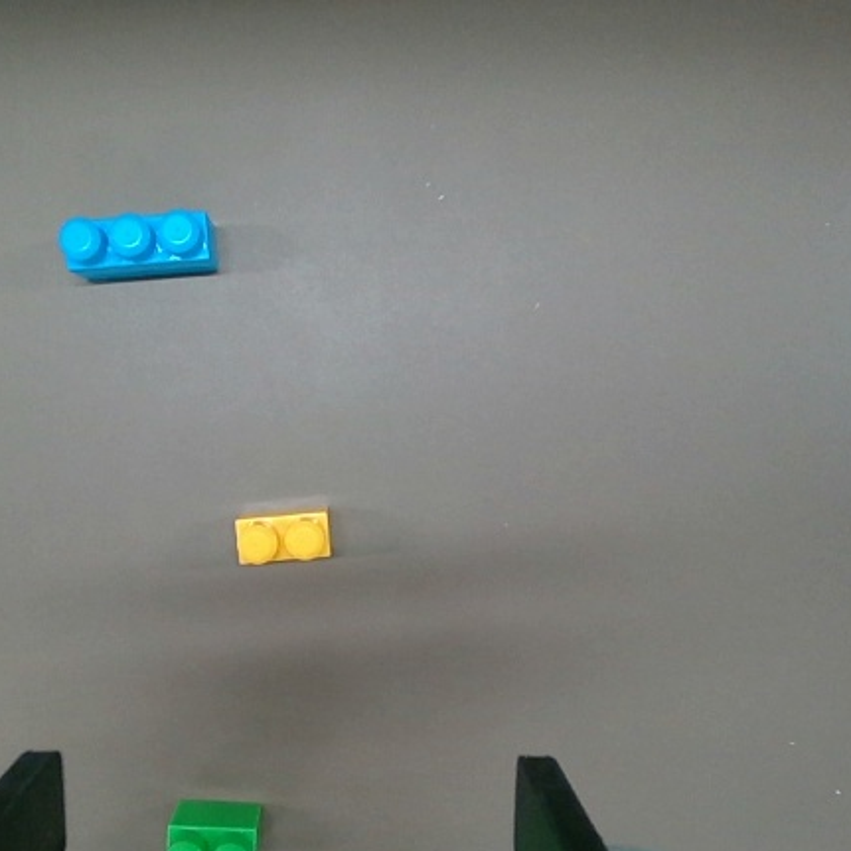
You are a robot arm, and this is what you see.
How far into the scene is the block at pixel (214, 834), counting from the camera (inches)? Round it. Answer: 21 inches
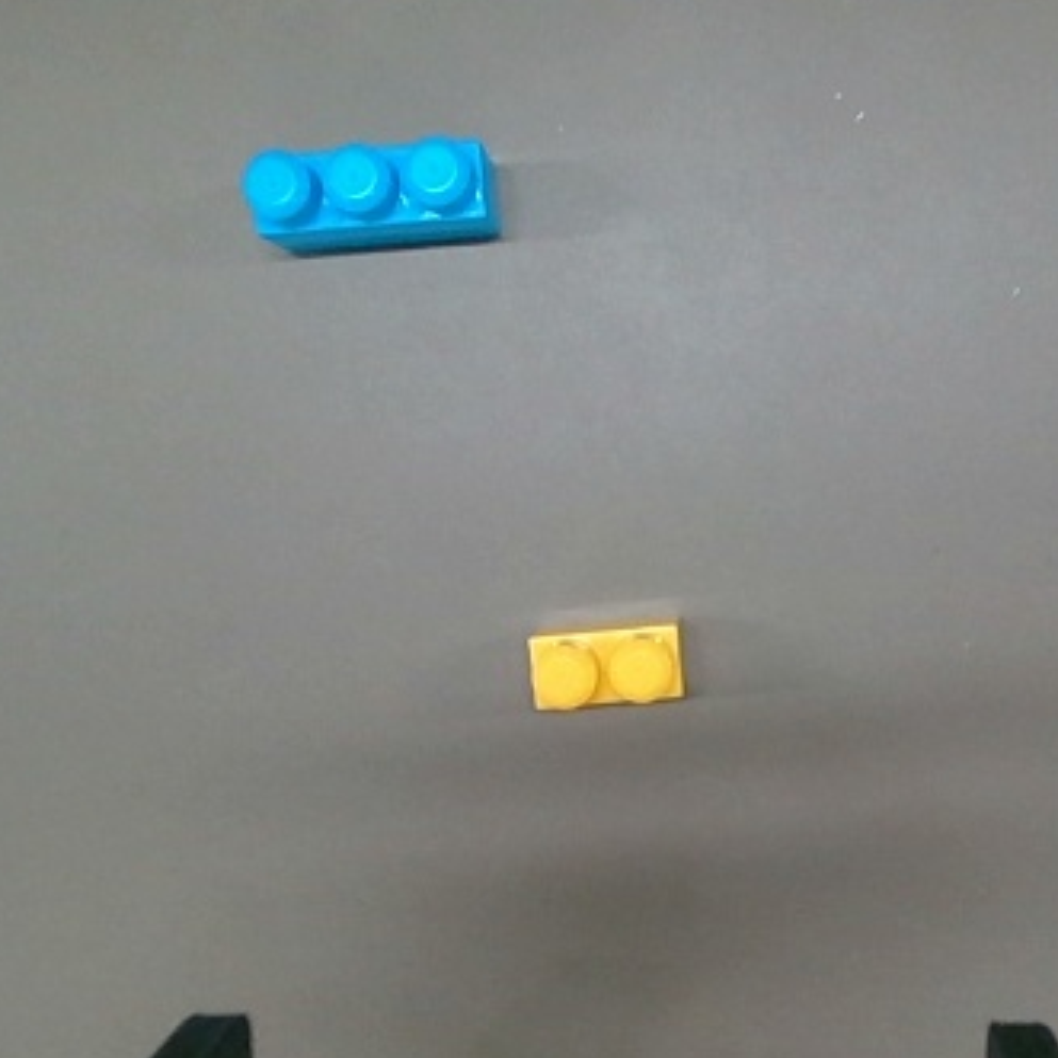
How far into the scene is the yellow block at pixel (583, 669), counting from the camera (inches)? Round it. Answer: 20 inches
